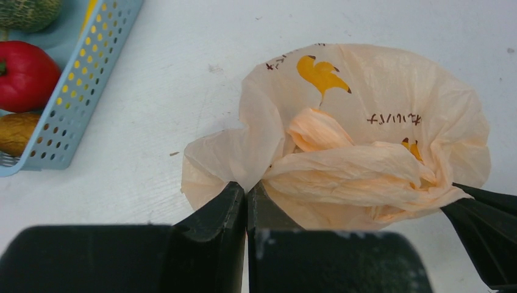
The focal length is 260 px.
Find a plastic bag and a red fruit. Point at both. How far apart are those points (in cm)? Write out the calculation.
Plastic bag: pixel (345, 91), depth ≈ 18.8 cm
Red fruit: pixel (29, 69), depth ≈ 28.8 cm
Difference across the image ≈ 31.8 cm
Depth difference = 28.8 - 18.8 = 10.0 cm
Straight-line distance = sqrt(difference across the image^2 + depth difference^2) = sqrt(31.8^2 + 10.0^2) = 33.3 cm
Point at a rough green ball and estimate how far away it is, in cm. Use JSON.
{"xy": [27, 15], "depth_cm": 29.8}
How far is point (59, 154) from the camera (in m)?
0.306
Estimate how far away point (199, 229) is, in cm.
7.3
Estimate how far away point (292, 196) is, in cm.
15.0
